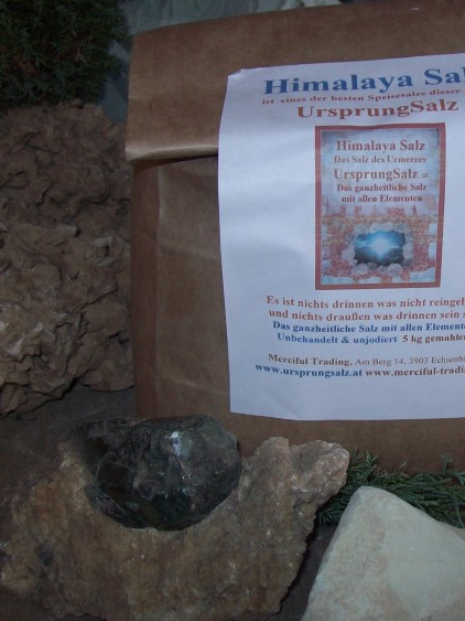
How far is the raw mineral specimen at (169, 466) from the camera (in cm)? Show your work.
Edges: (83, 464), (242, 464)
Physical span: about 7.9 cm
Span in the image = 242 - 83 = 159 px
Focal length: about 920 px
Distance = focal length * physical span / span in the image = 920 * 7.9 / 159 = 45.7 cm
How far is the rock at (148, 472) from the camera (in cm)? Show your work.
Edges: (80, 458), (242, 458)
Physical span: about 8.0 cm
Span in the image = 242 - 80 = 162 px
Distance = focal length * physical span / span in the image = 920 * 8.0 / 162 = 45.4 cm
